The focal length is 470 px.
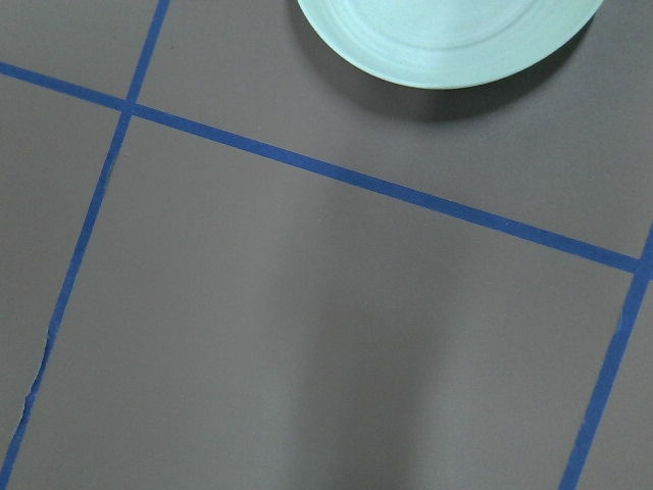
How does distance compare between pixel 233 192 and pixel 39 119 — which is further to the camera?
pixel 39 119

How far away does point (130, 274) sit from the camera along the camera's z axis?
38.4 cm

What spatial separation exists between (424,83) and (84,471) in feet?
1.326

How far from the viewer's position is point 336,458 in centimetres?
34.7

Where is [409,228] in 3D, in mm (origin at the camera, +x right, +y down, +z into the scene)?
(61, -11, 344)

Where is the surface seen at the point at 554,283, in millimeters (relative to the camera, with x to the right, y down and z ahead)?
(157, 28, 324)

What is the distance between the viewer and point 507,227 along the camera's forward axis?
13.05 inches

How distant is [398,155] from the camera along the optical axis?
34.7cm

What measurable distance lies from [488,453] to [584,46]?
0.292 metres

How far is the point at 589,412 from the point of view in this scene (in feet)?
1.040

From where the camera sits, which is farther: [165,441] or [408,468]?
[165,441]

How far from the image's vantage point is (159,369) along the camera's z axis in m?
0.376

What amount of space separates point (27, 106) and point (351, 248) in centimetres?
31.0

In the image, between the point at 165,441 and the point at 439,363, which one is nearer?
the point at 439,363

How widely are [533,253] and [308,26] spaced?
0.238 meters

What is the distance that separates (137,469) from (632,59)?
47.7cm

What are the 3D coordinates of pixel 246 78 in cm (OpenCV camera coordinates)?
(-6.3, -13.0, 37.1)

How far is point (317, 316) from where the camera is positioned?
0.354 m

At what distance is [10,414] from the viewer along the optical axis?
398mm

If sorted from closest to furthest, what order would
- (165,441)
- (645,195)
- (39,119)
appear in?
(645,195)
(165,441)
(39,119)

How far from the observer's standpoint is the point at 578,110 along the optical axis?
1.068 ft

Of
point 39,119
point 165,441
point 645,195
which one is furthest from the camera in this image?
point 39,119

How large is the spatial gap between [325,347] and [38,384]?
0.819ft
